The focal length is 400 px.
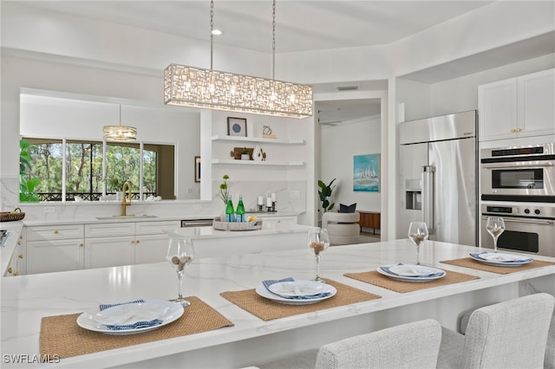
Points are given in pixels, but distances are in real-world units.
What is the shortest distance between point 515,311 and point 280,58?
455cm

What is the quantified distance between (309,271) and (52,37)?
3.78m

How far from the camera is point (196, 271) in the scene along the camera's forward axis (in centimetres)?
171

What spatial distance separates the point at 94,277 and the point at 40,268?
280cm

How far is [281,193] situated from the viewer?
5.65 m

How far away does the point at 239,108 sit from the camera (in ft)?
10.7

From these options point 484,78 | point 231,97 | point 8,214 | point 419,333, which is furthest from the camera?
point 484,78

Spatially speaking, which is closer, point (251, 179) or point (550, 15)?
point (550, 15)

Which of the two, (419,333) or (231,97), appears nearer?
(419,333)

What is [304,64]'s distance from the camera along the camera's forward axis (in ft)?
16.9

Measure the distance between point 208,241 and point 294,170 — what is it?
2.85 meters

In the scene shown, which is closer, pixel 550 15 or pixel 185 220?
pixel 550 15

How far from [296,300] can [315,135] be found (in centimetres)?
452

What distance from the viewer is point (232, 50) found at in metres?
4.96

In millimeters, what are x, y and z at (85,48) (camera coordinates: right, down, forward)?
(-1995, -1410, 4125)

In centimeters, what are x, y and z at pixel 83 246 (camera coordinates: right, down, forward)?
(-200, 64, 409)

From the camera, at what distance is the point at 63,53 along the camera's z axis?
4035mm

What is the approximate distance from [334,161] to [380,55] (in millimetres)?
5873

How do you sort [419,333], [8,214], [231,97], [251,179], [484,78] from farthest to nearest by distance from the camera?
[251,179] > [484,78] > [8,214] > [231,97] > [419,333]

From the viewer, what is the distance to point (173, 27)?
432 cm

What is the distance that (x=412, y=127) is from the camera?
462 centimetres

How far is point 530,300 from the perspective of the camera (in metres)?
1.28

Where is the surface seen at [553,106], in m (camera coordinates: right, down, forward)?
(2.30, -0.65, 3.31)
